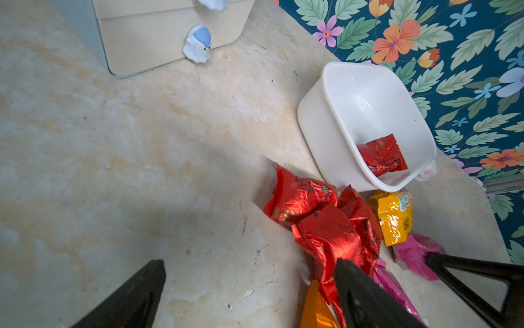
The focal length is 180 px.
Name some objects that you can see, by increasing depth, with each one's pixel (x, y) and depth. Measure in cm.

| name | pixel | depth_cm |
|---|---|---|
| red foil packet | [327, 234] | 16.5 |
| red foil packet | [294, 198] | 17.9 |
| red foil packet | [360, 215] | 18.9 |
| yellow foil packet | [393, 211] | 20.9 |
| red foil packet | [382, 155] | 25.7 |
| white plastic bin | [351, 104] | 34.4 |

